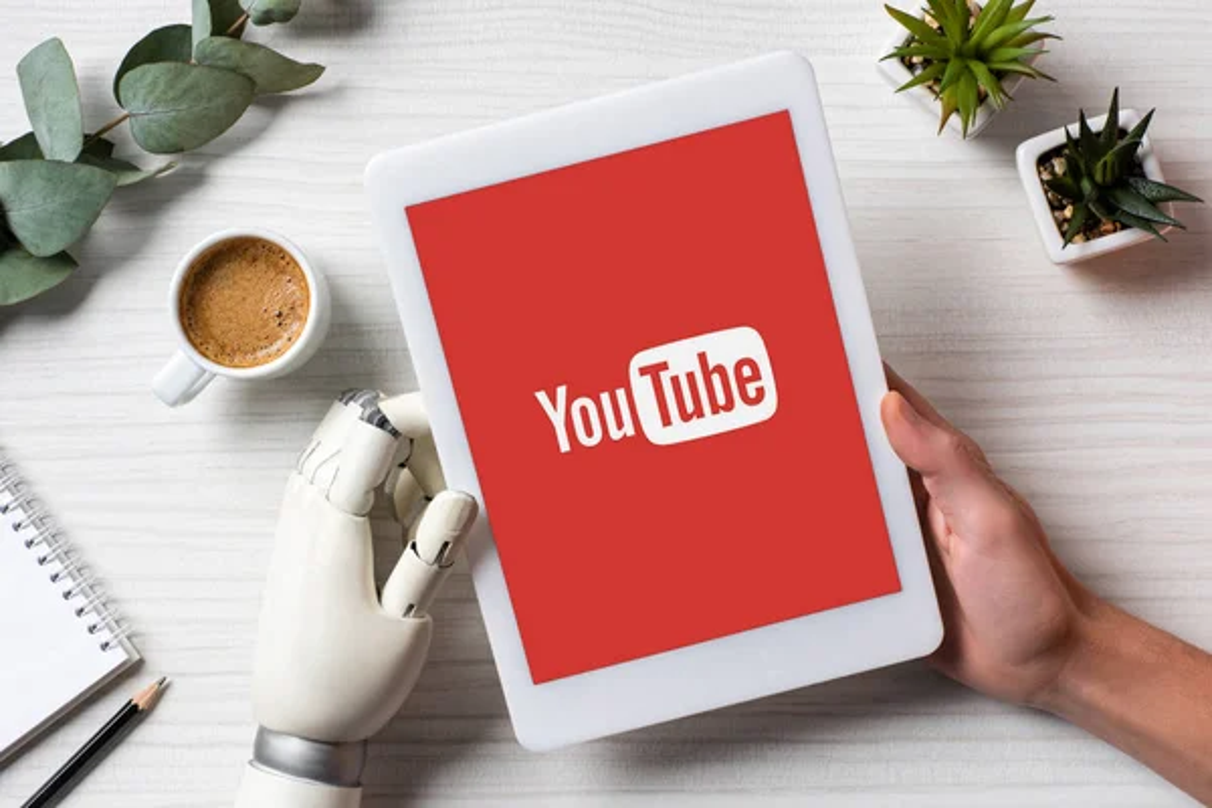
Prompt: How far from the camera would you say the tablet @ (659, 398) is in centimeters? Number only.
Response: 62.0

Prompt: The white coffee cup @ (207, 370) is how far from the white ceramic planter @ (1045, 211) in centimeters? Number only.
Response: 35.6

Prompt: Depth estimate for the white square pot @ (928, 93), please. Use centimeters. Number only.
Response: 70.0

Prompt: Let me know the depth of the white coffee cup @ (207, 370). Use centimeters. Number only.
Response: 68.0

